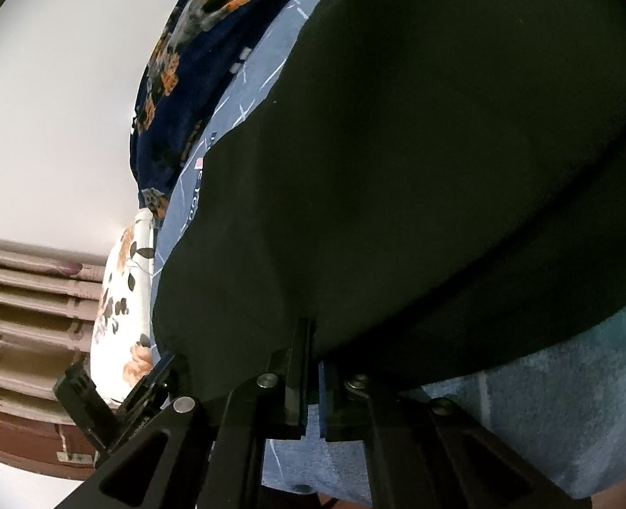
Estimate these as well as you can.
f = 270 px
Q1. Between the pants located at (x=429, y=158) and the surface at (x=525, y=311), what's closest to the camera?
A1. surface at (x=525, y=311)

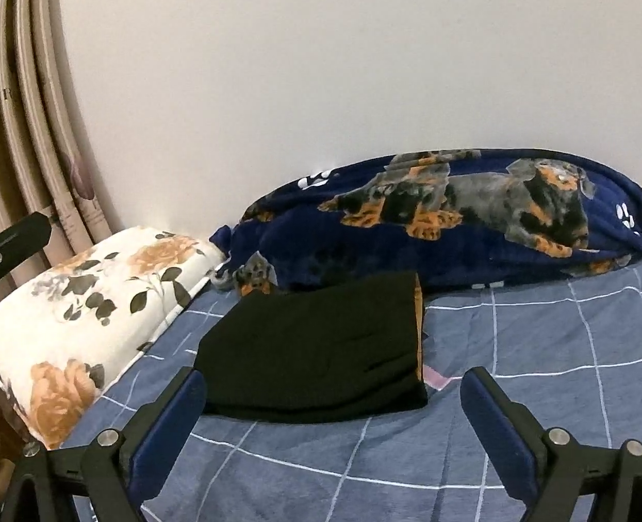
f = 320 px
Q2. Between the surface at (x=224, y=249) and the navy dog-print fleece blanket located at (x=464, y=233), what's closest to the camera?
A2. navy dog-print fleece blanket located at (x=464, y=233)

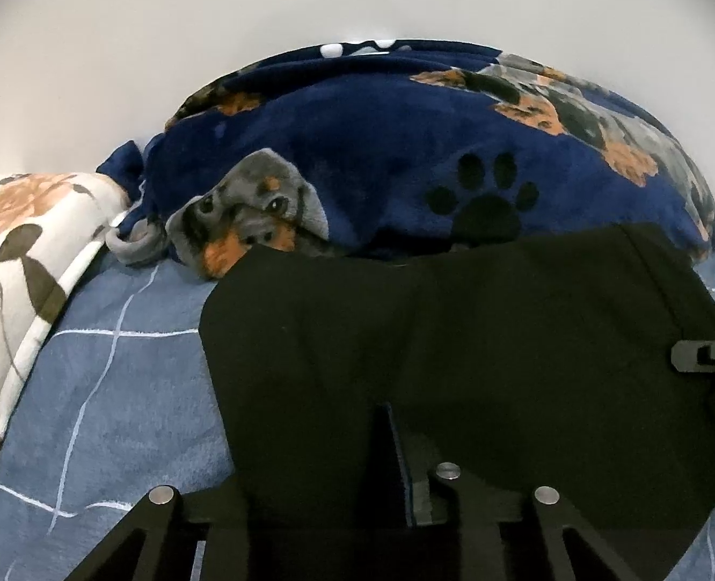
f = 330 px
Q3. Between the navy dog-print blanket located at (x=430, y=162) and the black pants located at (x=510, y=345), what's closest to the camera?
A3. black pants

